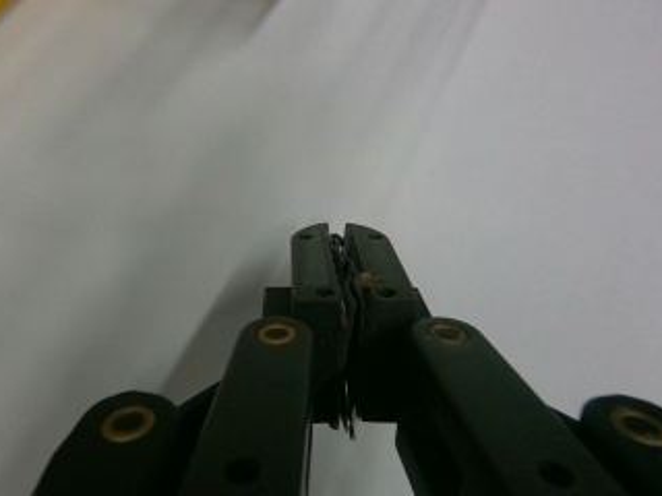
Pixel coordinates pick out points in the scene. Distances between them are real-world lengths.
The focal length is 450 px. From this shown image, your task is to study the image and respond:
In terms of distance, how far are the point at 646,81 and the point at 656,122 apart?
0.018 meters

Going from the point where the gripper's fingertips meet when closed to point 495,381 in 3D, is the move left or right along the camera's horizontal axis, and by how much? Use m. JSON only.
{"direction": "right", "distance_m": 0.023}

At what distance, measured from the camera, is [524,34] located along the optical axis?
6.71 inches

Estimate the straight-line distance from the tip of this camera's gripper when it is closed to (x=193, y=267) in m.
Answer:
0.038

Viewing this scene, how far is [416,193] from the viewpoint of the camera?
0.458ft

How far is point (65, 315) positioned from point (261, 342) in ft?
0.224

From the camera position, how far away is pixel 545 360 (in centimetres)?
13.0

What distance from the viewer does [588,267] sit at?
0.468 feet

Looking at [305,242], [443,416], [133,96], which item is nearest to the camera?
[443,416]

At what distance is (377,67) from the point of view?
0.502 feet

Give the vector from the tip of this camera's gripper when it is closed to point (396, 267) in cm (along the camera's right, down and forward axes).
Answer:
(1.3, -0.4, -2.4)

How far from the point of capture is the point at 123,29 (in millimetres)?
140

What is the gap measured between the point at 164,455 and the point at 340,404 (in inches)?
1.50

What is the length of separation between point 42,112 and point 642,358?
190mm

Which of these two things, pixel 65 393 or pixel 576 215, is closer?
pixel 65 393

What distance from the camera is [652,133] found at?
16.6cm

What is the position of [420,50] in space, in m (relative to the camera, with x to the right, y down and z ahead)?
(0.031, -0.069, 0.159)

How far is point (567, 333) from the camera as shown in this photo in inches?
5.28

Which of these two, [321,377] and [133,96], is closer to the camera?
[321,377]

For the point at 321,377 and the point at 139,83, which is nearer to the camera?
the point at 321,377

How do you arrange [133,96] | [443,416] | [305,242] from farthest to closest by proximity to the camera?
[133,96] > [305,242] > [443,416]

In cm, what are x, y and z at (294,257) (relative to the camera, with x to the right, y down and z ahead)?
(-0.8, 0.2, 9.4)

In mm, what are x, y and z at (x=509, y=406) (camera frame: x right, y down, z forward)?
(23, 21, 60)

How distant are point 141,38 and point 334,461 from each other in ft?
0.456

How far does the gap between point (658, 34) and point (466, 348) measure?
181 mm

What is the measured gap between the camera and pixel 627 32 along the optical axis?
0.593 ft

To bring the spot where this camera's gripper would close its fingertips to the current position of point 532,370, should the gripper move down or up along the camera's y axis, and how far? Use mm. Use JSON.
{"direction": "down", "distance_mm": 26}
